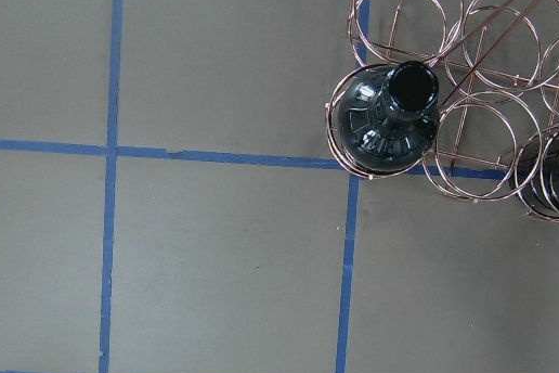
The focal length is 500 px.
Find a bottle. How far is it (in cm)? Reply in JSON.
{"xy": [391, 95], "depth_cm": 25.2}
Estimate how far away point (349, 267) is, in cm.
51.6
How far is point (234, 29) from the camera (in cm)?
49.4
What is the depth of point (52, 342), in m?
0.517
